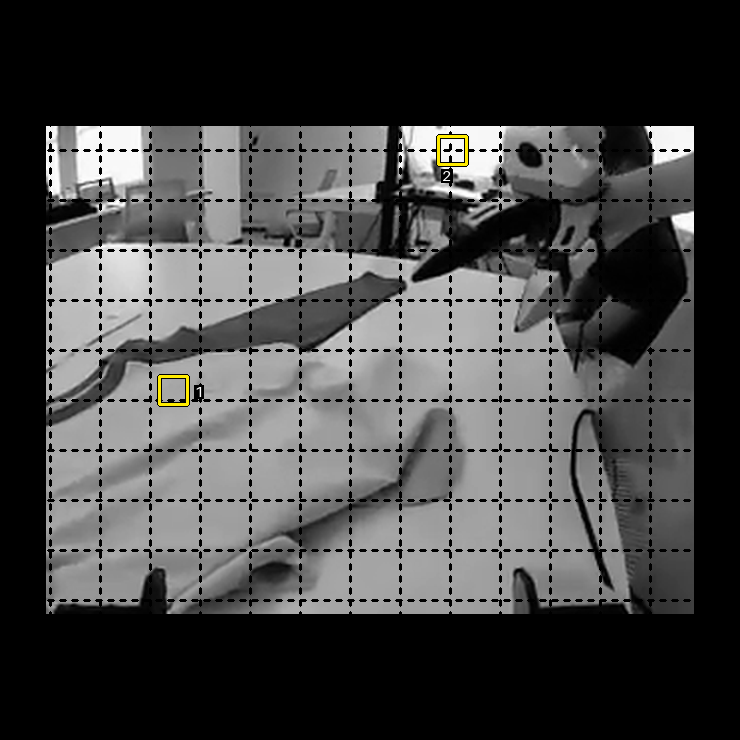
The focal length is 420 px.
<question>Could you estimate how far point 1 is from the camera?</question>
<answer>approximately 0.35 m</answer>
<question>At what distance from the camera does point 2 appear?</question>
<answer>approximately 4.21 m</answer>
